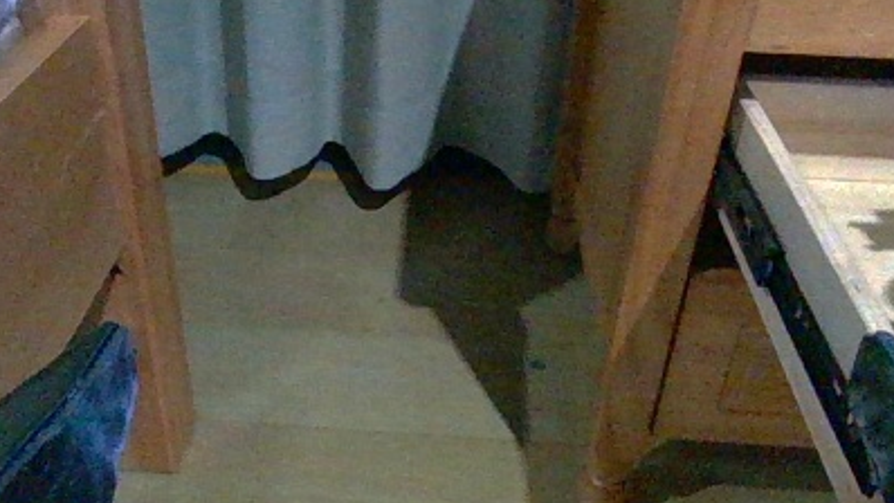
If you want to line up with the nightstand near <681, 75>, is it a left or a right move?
right
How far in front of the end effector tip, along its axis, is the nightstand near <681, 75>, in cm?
about 35.8 cm
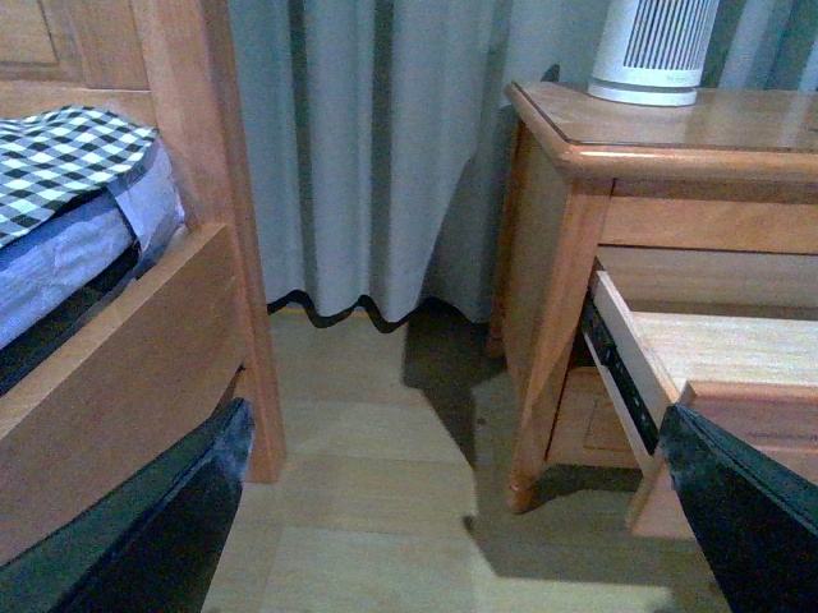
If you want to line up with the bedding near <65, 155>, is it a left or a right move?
left
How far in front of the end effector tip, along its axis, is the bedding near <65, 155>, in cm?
about 29.7 cm
